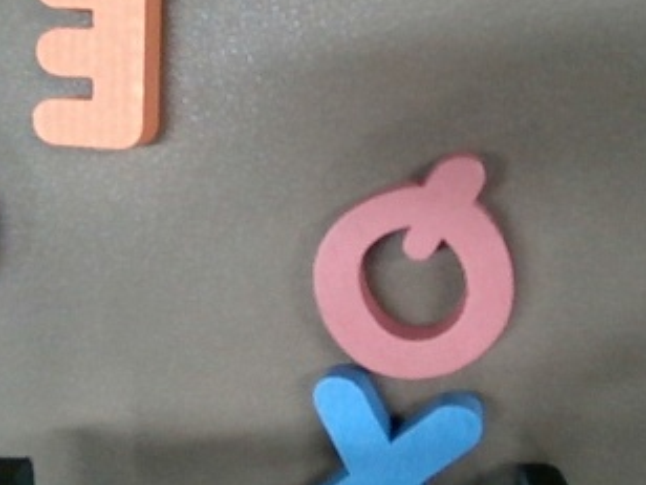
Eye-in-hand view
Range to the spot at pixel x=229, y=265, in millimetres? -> 147
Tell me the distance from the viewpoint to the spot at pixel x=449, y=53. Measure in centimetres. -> 13.3
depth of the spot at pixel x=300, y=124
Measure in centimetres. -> 14.0
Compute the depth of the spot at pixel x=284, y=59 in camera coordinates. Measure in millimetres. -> 138
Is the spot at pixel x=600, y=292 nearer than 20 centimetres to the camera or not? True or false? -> true
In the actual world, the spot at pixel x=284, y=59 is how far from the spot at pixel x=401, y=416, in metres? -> 0.066
